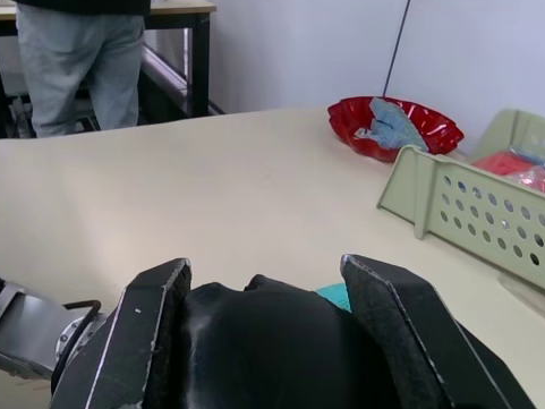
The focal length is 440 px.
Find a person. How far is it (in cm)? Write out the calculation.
Position in the image: (81, 33)
Opposite edges: (22, 56), (141, 56)
Size in the image = 141 − 22 = 119 px
Physical size ≈ 31.5 cm
Distance from the camera = focal length × physical size ÷ size in the image = 440 × 31.5 ÷ 119 = 116.5 cm
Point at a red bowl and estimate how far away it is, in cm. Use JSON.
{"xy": [394, 129], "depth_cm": 75.3}
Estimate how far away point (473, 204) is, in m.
0.49
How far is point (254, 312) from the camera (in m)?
0.08
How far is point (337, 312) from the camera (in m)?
0.08
